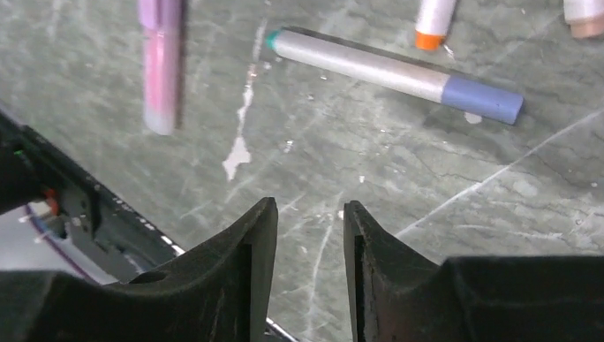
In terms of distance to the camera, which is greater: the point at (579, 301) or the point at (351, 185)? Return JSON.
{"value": "point at (351, 185)"}
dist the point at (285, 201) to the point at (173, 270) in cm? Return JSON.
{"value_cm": 16.3}
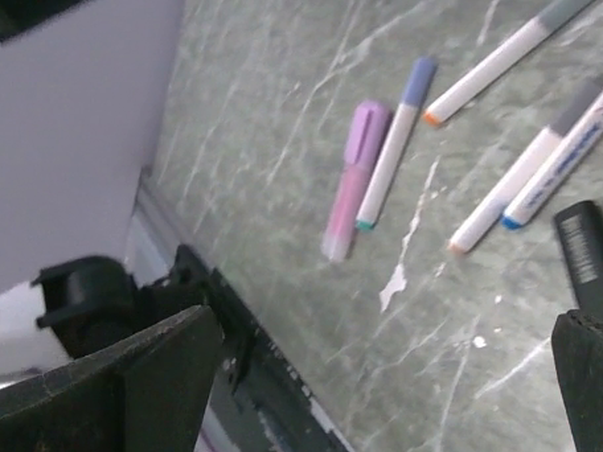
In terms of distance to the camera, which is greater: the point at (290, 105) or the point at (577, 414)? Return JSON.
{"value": "point at (290, 105)"}
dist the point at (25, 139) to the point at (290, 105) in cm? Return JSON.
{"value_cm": 40.3}
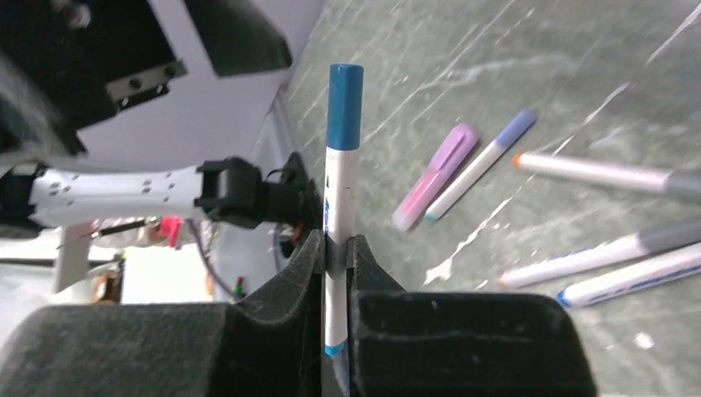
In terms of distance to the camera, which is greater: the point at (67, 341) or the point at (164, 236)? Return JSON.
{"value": "point at (164, 236)"}
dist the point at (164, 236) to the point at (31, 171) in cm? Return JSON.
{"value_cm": 115.0}
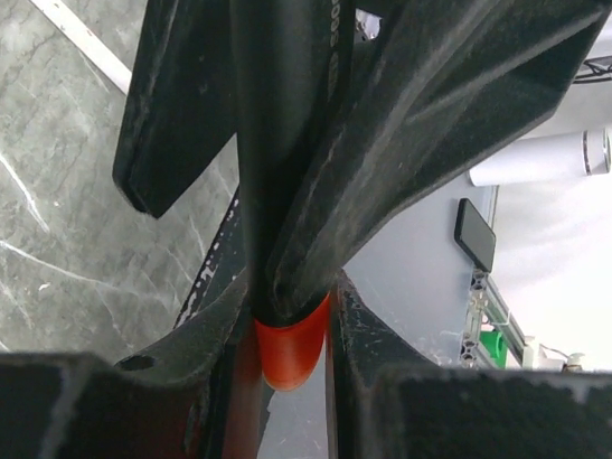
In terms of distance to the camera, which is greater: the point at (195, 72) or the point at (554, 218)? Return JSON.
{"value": "point at (554, 218)"}
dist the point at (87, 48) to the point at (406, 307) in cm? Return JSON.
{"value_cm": 45.2}
